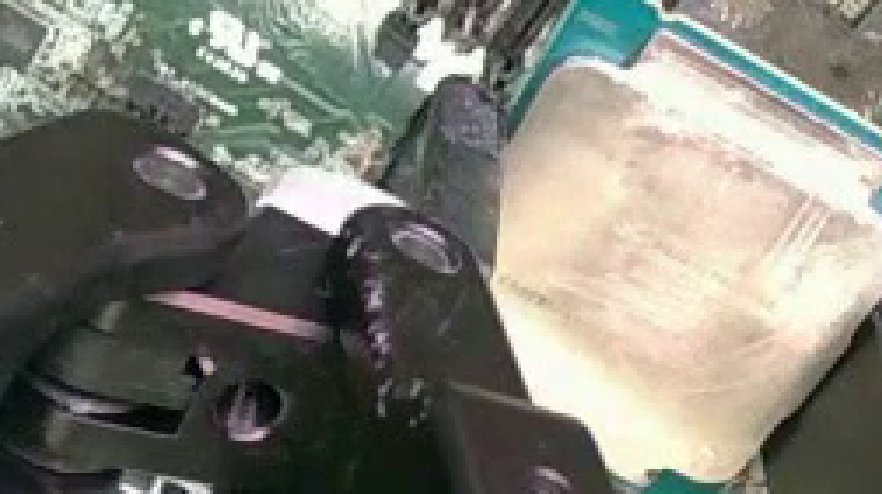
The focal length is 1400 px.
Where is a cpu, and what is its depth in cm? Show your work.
Location: (691, 261)
Edge pixels: (506, 155), (839, 355)
Apparent span = √((839 - 506)² + (355 - 155)²) = 388 px
Physical span ≈ 4.2 cm
Distance from the camera = focal length × physical span / apparent span = 1400 × 4.2 / 388 = 15.2 cm
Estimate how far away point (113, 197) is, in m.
0.097
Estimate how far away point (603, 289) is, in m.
0.145
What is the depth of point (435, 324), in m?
0.103
